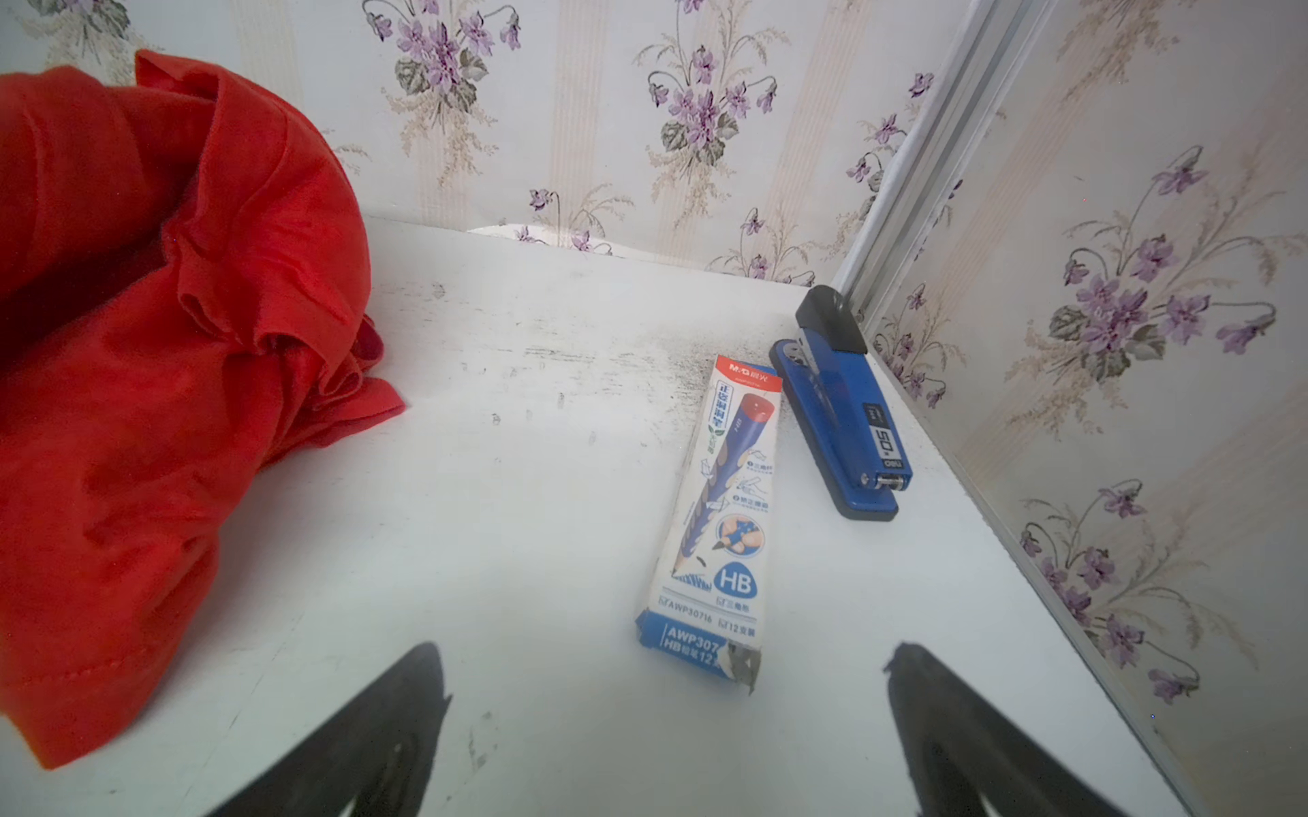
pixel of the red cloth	x=142, y=355
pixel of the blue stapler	x=842, y=404
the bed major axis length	No bed in view.
